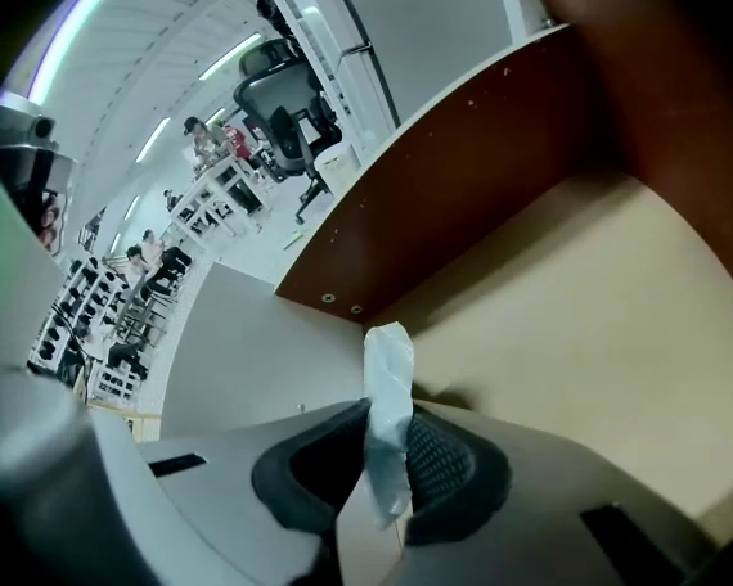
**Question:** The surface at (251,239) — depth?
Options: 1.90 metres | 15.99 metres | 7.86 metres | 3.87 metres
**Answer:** 1.90 metres

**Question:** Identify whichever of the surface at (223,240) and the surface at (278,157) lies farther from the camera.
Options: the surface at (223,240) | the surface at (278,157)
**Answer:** the surface at (223,240)

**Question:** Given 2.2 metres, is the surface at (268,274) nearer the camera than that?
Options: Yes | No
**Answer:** Yes

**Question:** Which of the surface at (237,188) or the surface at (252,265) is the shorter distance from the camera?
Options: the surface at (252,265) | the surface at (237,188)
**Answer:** the surface at (252,265)

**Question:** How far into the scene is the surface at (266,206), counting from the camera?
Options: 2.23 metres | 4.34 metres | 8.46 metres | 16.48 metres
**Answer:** 2.23 metres

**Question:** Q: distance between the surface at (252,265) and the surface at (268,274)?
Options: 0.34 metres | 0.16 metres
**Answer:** 0.34 metres

